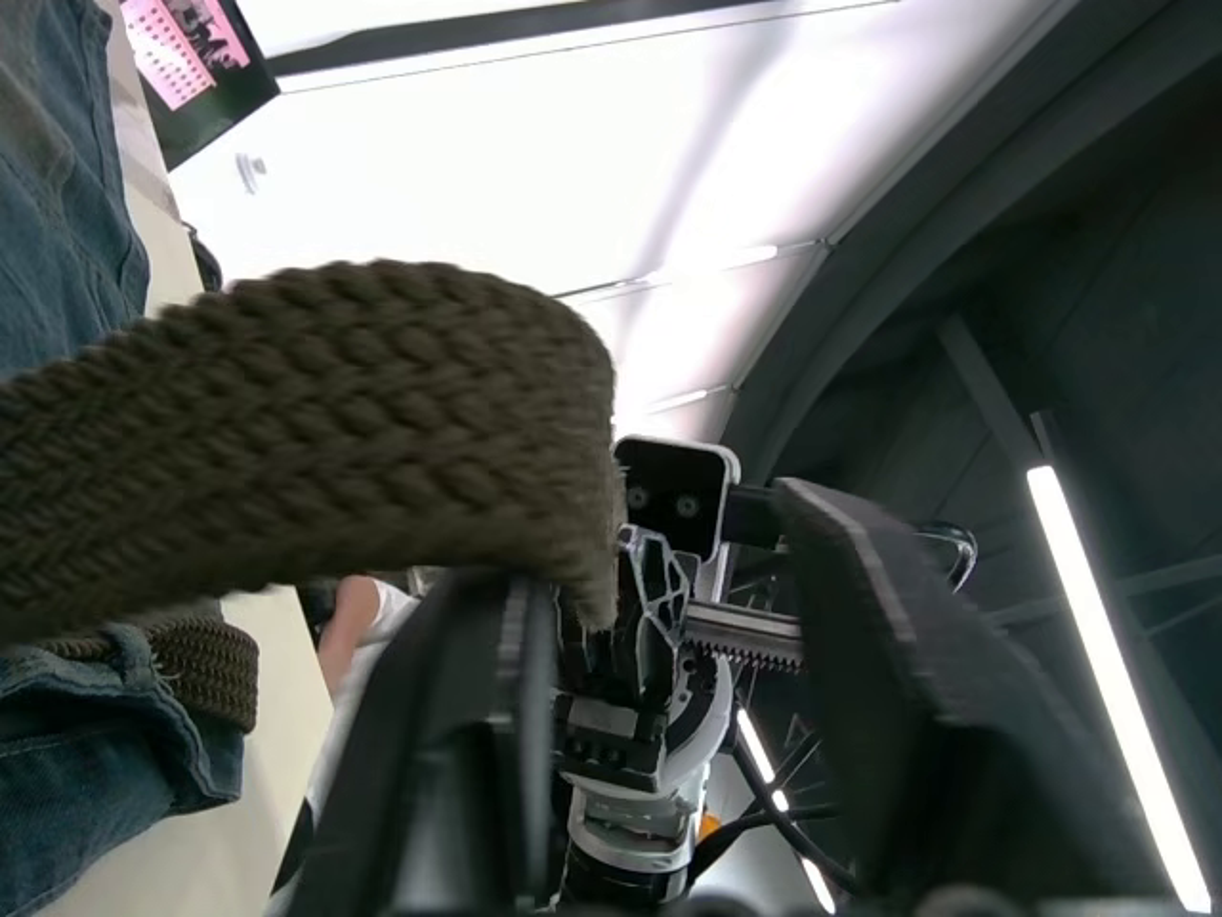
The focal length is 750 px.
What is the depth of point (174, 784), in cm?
26.1
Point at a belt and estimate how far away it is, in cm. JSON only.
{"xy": [289, 440], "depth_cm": 7.4}
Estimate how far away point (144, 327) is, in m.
0.084
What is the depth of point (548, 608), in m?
0.075
